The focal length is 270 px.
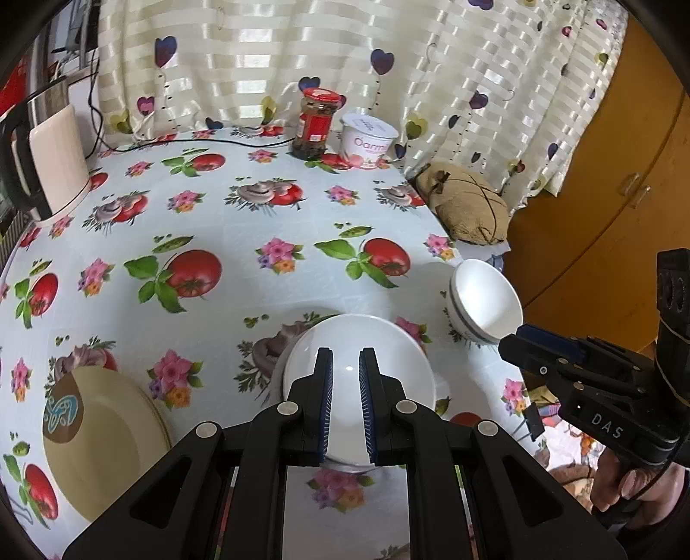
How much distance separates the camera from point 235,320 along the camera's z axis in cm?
24.6

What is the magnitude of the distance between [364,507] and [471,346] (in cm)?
22.7

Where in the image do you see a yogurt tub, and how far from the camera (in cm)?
(366,140), 42.6 cm

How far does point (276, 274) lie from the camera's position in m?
0.291

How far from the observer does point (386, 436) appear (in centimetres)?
7.0

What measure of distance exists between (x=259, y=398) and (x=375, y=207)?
32.9 centimetres

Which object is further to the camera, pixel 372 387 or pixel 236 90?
pixel 236 90

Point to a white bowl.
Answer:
(352, 378)

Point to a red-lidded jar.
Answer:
(312, 125)

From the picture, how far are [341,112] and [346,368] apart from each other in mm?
577

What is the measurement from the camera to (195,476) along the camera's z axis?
0.046m

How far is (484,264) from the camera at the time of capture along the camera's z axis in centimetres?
30.5

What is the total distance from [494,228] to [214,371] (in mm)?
699

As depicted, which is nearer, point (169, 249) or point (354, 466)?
point (354, 466)

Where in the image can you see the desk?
(242, 241)

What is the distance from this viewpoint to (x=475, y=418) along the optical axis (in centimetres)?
24.7

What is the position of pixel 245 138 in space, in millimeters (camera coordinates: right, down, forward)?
(-204, -316, 463)

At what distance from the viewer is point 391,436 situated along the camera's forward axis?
2.75 inches

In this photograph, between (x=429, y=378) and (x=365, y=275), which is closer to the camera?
(x=429, y=378)

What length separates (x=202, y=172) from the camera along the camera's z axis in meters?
0.365

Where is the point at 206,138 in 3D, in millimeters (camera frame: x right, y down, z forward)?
(-284, -314, 433)
